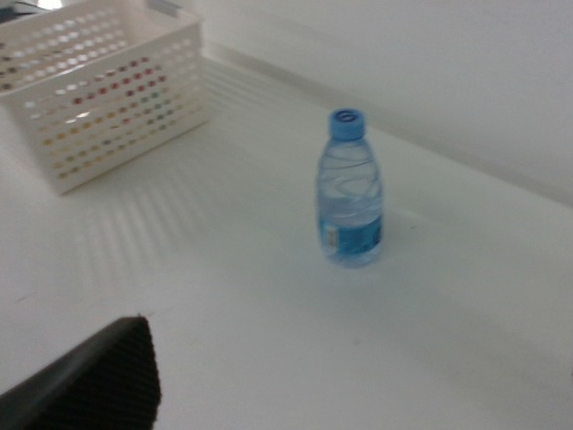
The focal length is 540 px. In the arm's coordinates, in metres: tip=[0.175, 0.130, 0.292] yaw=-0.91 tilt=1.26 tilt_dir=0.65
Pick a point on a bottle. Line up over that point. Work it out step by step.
Bottle: pixel (350, 190)
Going straight down, the gripper lands: below the image
Error right in the image ≈ 0.001 m
Error up in the image ≈ 0.341 m
Image right, in the arm's axes = (cos(yaw), sin(yaw)) = (cos(-0.91), sin(-0.91)) = (0.614, -0.790)
Image up, in the arm's axes = (-sin(yaw), cos(yaw)) = (0.790, 0.614)
Move = error right * image right + error up * image up = 0.001 * (0.614, -0.790) + 0.341 * (0.790, 0.614) = (0.270, 0.209) m
Target = tip + move = (0.175, 0.130) + (0.270, 0.209) = (0.445, 0.339) m
Length of the move = sqrt(0.270^2 + 0.209^2) = 0.341 m
Lined up before moving (within 0.02 m)? 0.341 >= 0.02, so no
